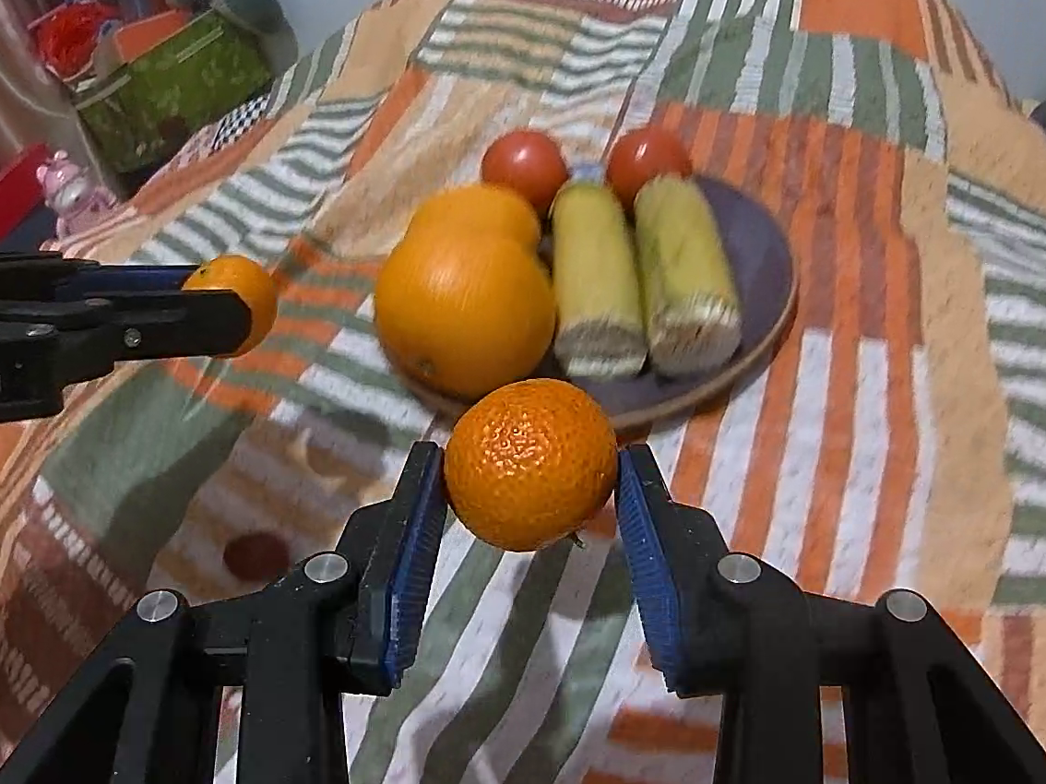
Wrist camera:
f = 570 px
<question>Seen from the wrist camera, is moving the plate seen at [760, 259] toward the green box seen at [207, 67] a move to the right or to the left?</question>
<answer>Left.</answer>
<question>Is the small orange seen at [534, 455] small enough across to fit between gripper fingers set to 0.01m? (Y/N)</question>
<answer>N.</answer>
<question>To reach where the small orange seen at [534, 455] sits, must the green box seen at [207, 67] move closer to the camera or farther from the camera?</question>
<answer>Closer.</answer>
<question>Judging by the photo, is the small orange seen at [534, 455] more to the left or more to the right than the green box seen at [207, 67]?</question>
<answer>Right.</answer>
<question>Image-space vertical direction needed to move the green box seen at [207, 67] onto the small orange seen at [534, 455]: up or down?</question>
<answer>Down.</answer>
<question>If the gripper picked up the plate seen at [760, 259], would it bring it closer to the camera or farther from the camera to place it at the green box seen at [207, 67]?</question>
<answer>Farther.</answer>
